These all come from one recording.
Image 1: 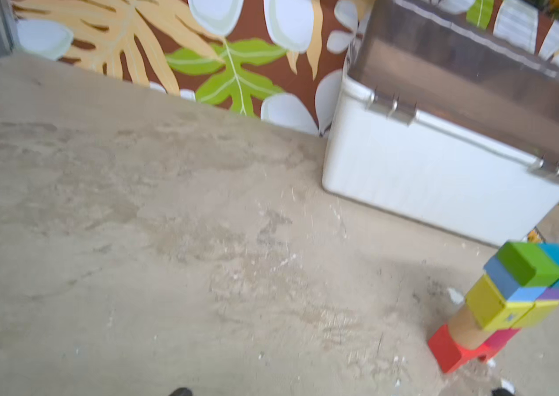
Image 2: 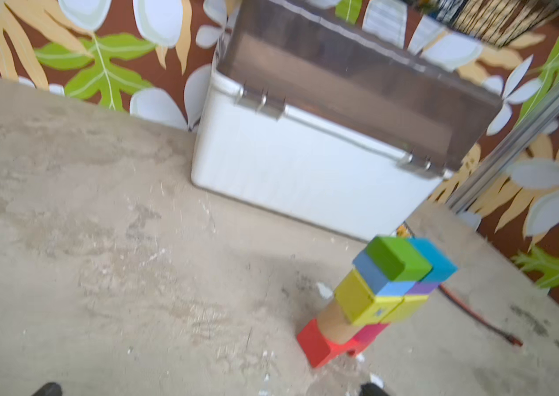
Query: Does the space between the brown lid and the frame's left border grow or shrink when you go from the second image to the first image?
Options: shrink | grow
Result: grow
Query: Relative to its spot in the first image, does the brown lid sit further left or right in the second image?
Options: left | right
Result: left
